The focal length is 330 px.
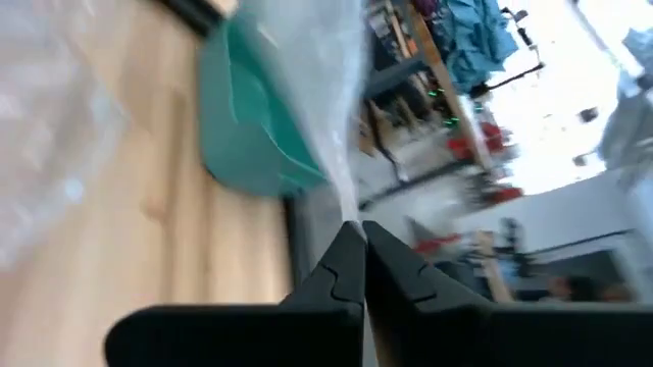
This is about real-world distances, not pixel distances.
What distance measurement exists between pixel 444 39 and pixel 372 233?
1733 mm

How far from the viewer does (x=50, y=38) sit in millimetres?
311

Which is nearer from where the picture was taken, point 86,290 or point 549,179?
point 86,290

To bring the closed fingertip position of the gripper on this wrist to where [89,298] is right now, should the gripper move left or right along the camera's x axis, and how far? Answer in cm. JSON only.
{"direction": "left", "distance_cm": 20.2}

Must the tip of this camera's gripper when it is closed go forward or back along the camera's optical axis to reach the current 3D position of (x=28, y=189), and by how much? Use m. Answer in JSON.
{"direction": "forward", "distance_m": 0.135}

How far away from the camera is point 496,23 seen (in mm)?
1596

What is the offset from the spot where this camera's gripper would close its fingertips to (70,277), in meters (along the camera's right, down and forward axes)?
(-0.212, 0.057, 0.152)

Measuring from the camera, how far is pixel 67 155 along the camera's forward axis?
0.277 metres

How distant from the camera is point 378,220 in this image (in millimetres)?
2997

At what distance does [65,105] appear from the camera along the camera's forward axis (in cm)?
29.8

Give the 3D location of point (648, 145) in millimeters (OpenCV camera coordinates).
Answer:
(3409, -400, 3454)

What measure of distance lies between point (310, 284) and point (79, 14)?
1.417 ft

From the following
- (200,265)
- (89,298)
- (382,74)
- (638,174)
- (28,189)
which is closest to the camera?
(28,189)

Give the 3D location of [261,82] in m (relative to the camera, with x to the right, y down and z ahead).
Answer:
(-0.116, -0.187, 0.611)

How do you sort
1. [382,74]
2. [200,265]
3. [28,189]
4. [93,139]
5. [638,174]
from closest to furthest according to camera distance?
[28,189] → [93,139] → [200,265] → [382,74] → [638,174]

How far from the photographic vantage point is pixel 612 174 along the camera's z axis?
366.8 cm

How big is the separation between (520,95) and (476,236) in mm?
1987

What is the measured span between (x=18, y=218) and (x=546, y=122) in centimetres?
465.9

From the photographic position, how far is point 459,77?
1660 mm

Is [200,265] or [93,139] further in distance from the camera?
[200,265]

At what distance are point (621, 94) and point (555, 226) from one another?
154.1 cm

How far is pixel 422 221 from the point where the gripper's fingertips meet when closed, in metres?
4.376

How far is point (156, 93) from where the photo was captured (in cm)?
40.8

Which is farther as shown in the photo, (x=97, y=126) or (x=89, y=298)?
(x=97, y=126)

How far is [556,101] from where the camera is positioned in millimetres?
3772

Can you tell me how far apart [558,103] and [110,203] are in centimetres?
460.1

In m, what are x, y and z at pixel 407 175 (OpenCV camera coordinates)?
(0.686, -0.062, 2.737)
